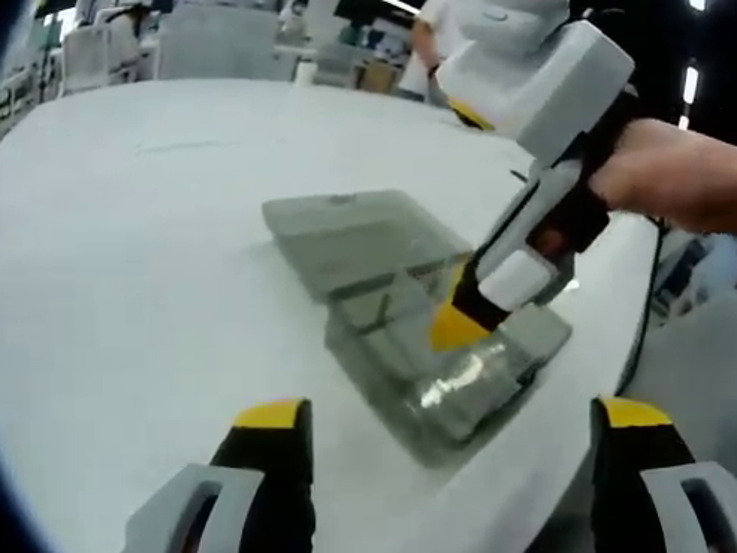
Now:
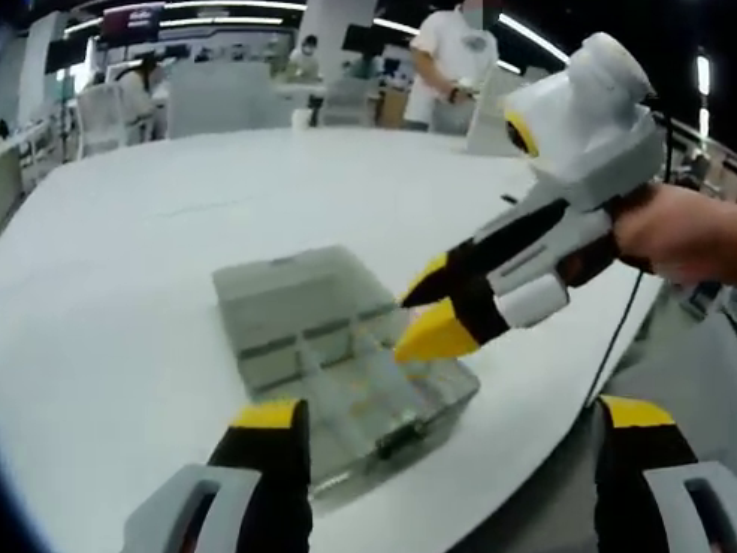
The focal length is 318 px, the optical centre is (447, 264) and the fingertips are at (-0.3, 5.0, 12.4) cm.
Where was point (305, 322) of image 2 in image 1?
[383, 266]
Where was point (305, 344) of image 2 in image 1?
[404, 285]
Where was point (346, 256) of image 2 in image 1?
[407, 201]
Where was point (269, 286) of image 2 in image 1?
[332, 224]
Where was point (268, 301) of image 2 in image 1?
[333, 240]
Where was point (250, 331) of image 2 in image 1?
[322, 271]
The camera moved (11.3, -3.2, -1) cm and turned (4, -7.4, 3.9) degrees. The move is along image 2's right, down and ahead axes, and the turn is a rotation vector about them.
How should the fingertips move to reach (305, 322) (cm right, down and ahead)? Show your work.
In image 1: (383, 266)
Lens distortion: too large to triangulate
Estimated depth ≈ 26.0 cm
Right of the camera ≈ -12.6 cm
Down from the camera ≈ 5.1 cm
Offset = (right, down, depth) - fingertips = (-12.6, 5.1, 26.0) - (-0.3, 5.0, 12.4) = (-12.3, 0.1, 13.6) cm
Would the fingertips close on that exact spot? no
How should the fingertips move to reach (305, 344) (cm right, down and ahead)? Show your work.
In image 1: (404, 285)
Lens distortion: too large to triangulate
Estimated depth ≈ 22.1 cm
Right of the camera ≈ -10.8 cm
Down from the camera ≈ 6.1 cm
Offset = (right, down, depth) - fingertips = (-10.8, 6.1, 22.1) - (-0.3, 5.0, 12.4) = (-10.5, 1.1, 9.7) cm
Would the fingertips close on that exact spot? no
